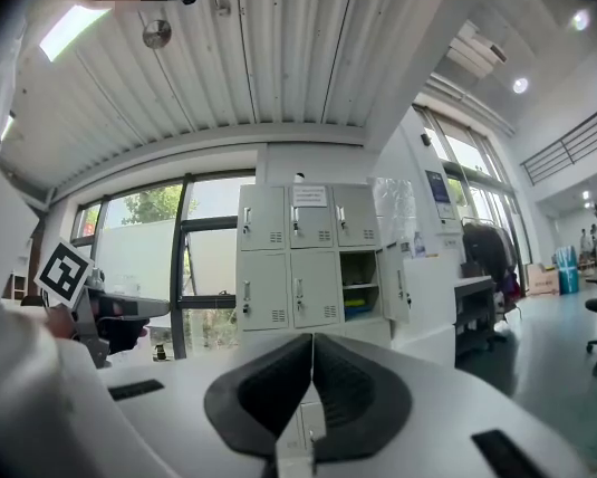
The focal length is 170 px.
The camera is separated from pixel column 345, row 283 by 1.30 m.
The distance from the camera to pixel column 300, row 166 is 1.68 m.
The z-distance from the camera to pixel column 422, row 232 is 1.06 m.
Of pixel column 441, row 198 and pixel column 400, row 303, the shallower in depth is pixel column 400, row 303.
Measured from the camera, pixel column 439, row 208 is 1.60 m away.
